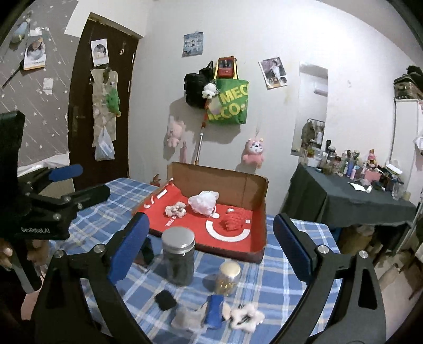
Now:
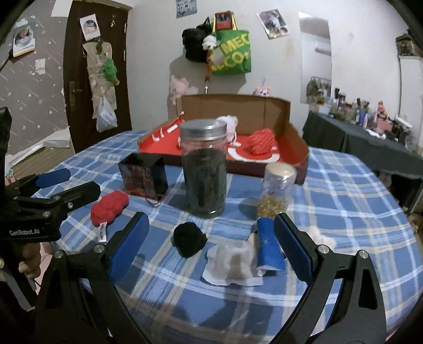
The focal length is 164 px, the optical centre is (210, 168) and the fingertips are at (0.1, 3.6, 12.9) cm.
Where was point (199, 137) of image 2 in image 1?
[175, 251]
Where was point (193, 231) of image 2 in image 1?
[168, 298]
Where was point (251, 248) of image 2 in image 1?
[203, 312]
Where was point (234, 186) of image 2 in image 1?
[203, 263]
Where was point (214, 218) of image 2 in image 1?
[184, 287]
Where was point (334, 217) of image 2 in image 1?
[276, 294]
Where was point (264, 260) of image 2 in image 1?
[208, 321]
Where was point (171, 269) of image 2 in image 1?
[153, 316]
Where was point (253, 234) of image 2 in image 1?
[207, 303]
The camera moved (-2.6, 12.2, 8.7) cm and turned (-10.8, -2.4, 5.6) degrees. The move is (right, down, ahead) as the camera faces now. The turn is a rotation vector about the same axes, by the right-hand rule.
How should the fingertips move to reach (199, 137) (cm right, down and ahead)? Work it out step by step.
In image 1: (175, 251)
Lens distortion: too large to triangulate
Estimated depth ≈ 17.0 cm
Right of the camera = (x - centre x) · depth / focal length = (199 - 210) · 17.0 / 164 = -1.1 cm
Down from the camera = (y - centre y) · depth / focal length = (137 - 168) · 17.0 / 164 = -3.2 cm
Offset = (right, down, depth) - fingertips = (-1.1, -3.2, 17.0) - (0.1, 3.6, 12.9) = (-1.2, -6.8, 4.1) cm
Between the fingers? no
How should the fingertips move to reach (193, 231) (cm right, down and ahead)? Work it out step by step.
In image 1: (168, 298)
Lens distortion: too large to triangulate
Estimated depth ≈ 16.8 cm
Right of the camera ≈ -1.8 cm
Down from the camera ≈ 6.8 cm
Offset = (right, down, depth) - fingertips = (-1.8, 6.8, 16.8) - (0.1, 3.6, 12.9) = (-1.9, 3.2, 3.9) cm
Between the fingers? no
